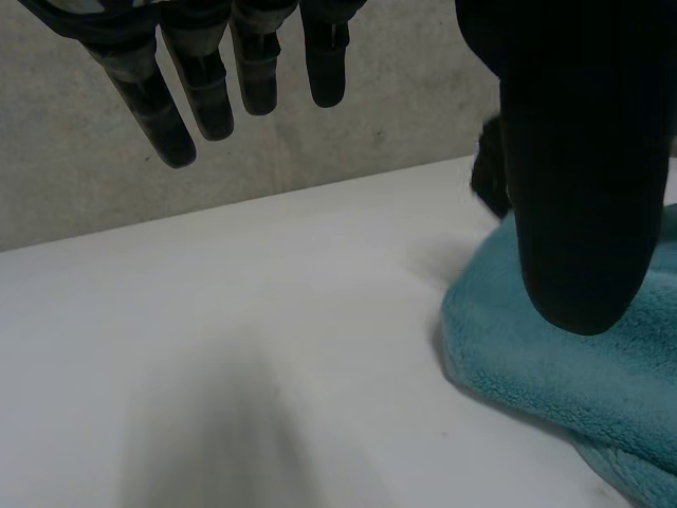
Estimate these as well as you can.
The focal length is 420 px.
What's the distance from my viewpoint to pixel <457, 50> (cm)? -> It's roughly 81.6 cm from the lens.
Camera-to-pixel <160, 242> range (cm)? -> About 61.0 cm from the camera.
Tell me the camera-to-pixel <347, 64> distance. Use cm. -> Its depth is about 73.9 cm.
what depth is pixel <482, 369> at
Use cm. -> Pixel <482, 369> sits about 28.7 cm away.
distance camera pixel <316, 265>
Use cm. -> Close to 50.1 cm.
